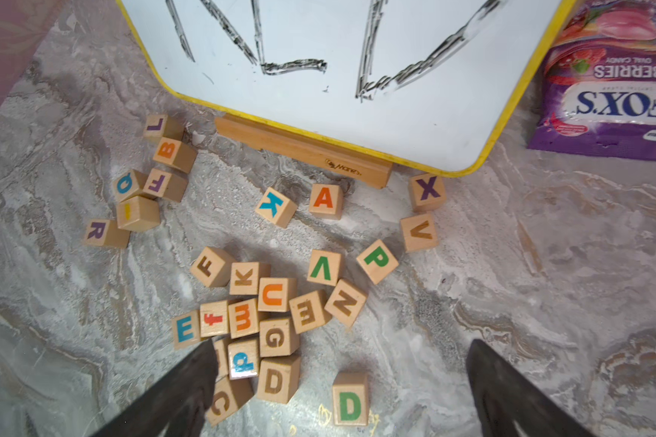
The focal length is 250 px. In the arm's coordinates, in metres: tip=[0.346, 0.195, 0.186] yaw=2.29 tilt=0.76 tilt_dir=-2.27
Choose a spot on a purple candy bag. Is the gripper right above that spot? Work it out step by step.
Purple candy bag: at (611, 78)
Spot straight below the gripper: (363, 316)
Error right in the image ~ 0.236 m
Error up in the image ~ 0.200 m
Image right, in the arm's axes = (cos(yaw), sin(yaw)) = (cos(2.29), sin(2.29)) = (-0.659, 0.752)
Image up, in the arm's axes = (-sin(yaw), cos(yaw)) = (-0.752, -0.659)
Move = error right * image right + error up * image up = 0.236 * (-0.659, 0.752) + 0.200 * (-0.752, -0.659) = (-0.306, 0.046) m
Target = tip + move = (0.346, 0.195) + (-0.306, 0.046) = (0.040, 0.241) m
Length of the move = sqrt((-0.306)**2 + 0.046**2) = 0.309 m
Lined up (within 0.02 m)? 0.309 >= 0.02, so no
